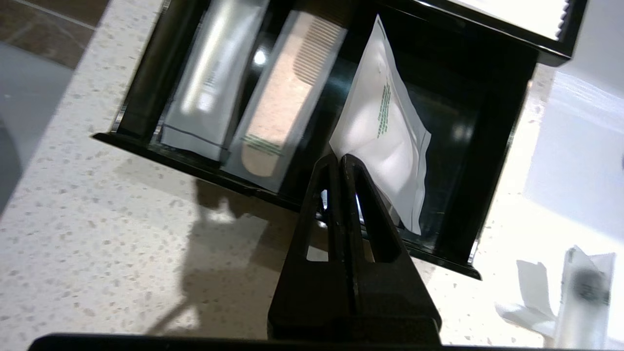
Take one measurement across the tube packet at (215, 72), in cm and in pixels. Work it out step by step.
Actual size: about 3.6 cm
Opposite edges: (186, 64), (242, 80)
Size in the image = sqrt((242 - 186)^2 + (80 - 64)^2) = 58 px
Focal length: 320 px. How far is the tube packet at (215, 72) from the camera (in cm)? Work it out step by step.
Depth = focal length * actual size / size in the image = 320 * 3.6 / 58 = 19.9 cm
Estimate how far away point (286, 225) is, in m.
0.21
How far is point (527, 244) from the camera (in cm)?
21.8
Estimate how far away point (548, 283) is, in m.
0.21
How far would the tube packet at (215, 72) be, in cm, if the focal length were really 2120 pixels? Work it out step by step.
Depth = focal length * actual size / size in the image = 2120 * 3.6 / 58 = 131.6 cm
